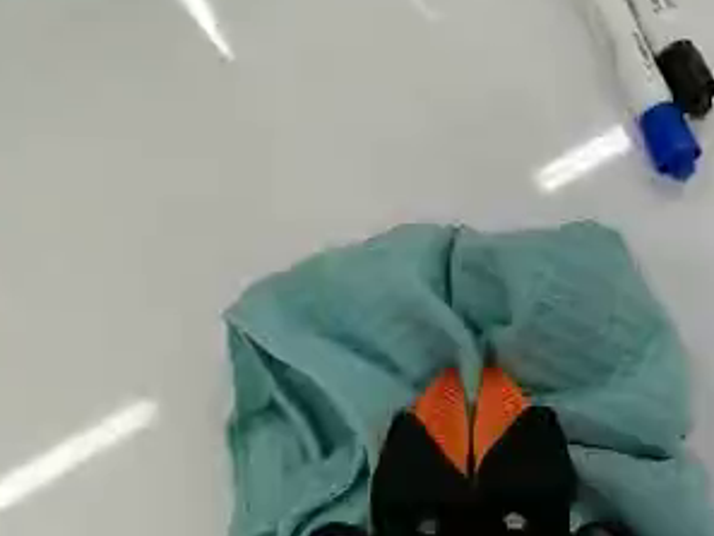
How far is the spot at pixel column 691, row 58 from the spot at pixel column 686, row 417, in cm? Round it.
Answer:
14
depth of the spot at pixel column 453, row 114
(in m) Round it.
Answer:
0.26
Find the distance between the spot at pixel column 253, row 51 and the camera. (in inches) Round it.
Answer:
12
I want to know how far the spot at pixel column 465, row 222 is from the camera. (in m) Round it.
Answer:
0.24
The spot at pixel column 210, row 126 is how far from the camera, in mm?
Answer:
295
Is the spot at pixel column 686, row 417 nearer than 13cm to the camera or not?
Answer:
No
